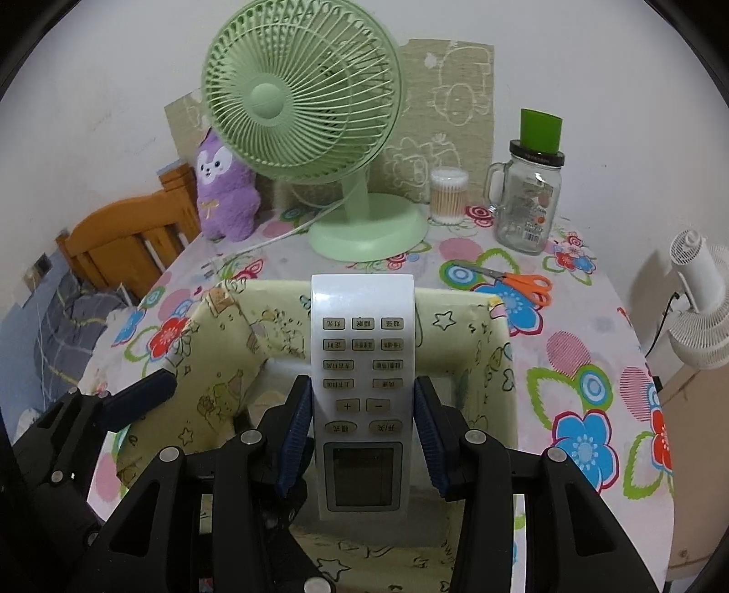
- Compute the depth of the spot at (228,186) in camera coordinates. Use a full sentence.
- Looking through the camera, the spot at (228,186) is about 38.2 cm away.
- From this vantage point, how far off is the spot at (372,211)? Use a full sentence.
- In this image, the depth of the spot at (372,211) is roughly 38.7 cm.
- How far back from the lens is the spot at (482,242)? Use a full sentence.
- The distance between the lens and the spot at (482,242) is 35.2 cm.
